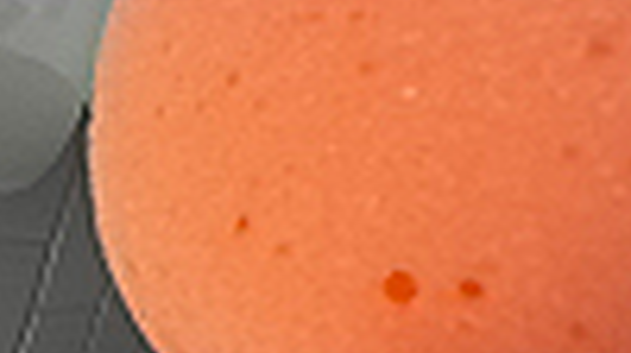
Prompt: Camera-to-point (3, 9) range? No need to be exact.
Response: 26 cm

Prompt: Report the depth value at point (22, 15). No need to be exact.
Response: 27 cm

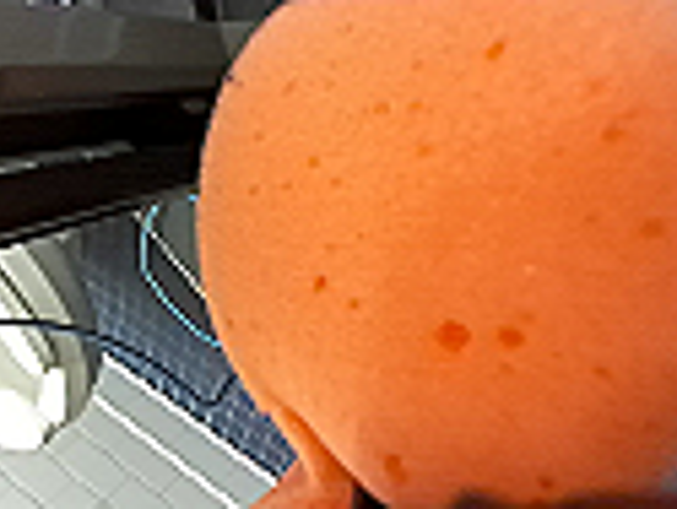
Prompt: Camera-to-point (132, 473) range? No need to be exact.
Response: 105 cm

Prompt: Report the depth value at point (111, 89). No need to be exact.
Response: 20 cm

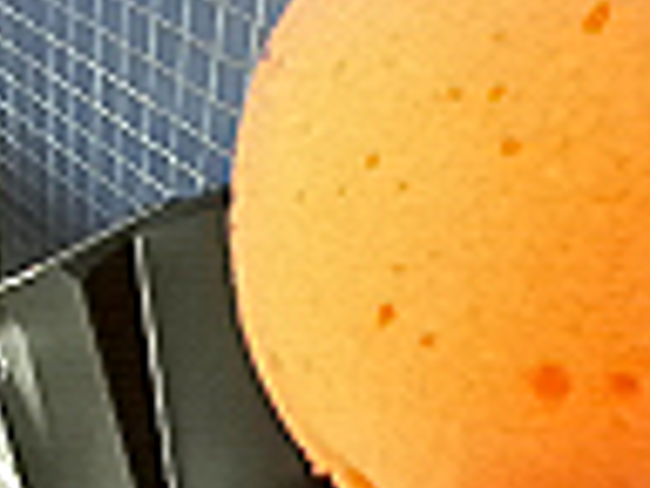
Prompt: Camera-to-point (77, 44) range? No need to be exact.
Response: 83 cm

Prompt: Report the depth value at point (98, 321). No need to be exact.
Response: 45 cm

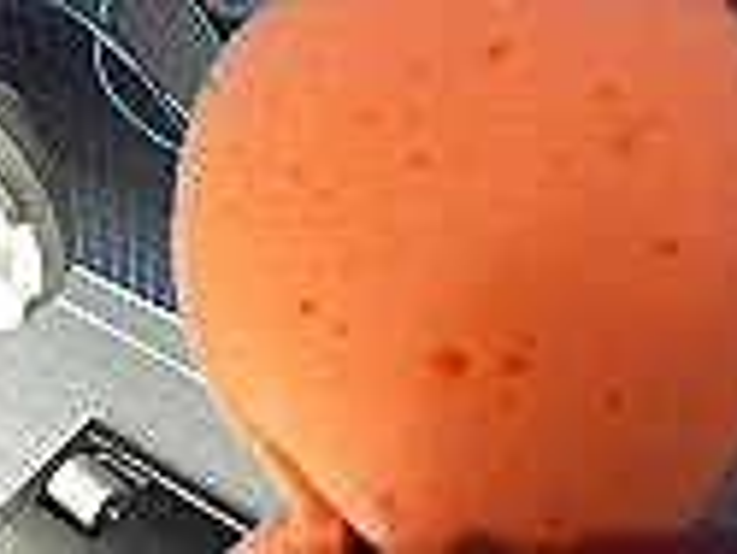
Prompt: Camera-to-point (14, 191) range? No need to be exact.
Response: 51 cm

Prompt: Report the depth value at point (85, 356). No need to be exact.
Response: 105 cm

